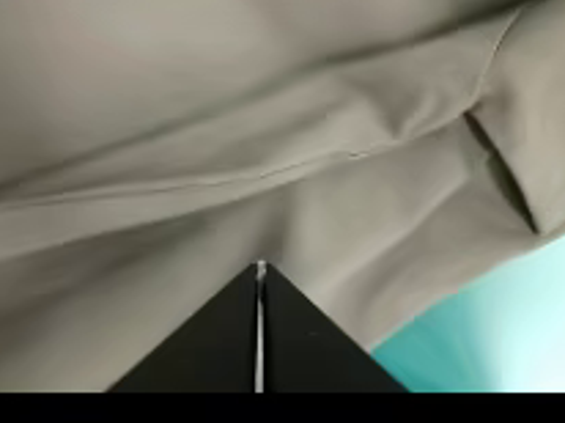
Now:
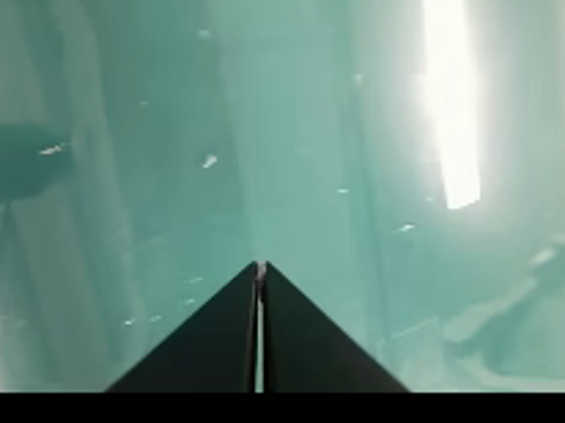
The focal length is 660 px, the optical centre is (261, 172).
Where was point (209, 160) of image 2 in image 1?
out of view
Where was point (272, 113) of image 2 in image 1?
out of view
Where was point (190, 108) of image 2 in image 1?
out of view
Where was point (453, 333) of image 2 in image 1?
out of view
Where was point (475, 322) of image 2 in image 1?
out of view
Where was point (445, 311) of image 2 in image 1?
out of view
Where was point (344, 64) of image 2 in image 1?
out of view
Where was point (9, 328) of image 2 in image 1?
out of view
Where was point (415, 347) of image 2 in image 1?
out of view
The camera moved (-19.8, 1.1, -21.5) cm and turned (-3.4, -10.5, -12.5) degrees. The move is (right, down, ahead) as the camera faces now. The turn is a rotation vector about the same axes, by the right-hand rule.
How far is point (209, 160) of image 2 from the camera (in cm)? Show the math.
Match in image 1: out of view, so can't triangulate
Estimated depth ≈ 32.8 cm
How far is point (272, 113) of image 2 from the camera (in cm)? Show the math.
Match in image 1: out of view, so can't triangulate
Estimated depth ≈ 33.8 cm
